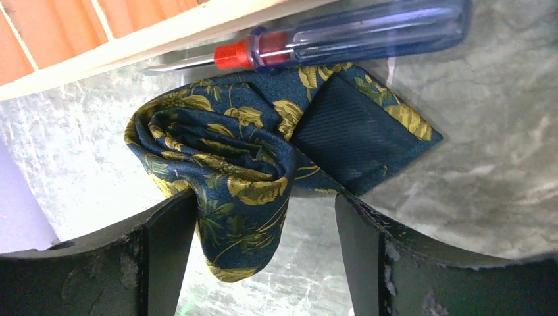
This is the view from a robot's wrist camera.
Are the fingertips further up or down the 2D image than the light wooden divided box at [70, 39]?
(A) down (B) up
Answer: A
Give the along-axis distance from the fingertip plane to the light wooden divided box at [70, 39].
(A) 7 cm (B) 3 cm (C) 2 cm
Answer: A
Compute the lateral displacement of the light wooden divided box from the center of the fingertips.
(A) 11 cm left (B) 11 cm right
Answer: A
